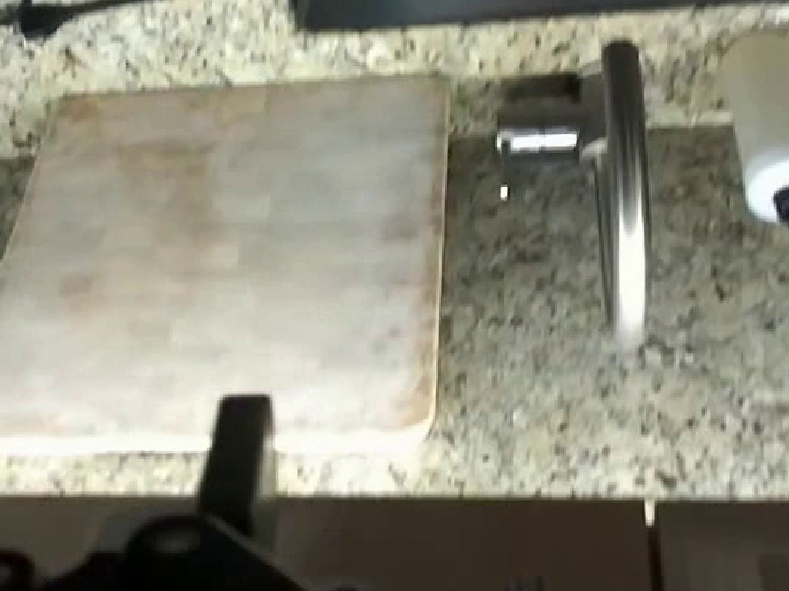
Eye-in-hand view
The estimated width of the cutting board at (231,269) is 38.3 centimeters.
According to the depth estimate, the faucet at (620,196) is 65.1 centimeters from the camera.
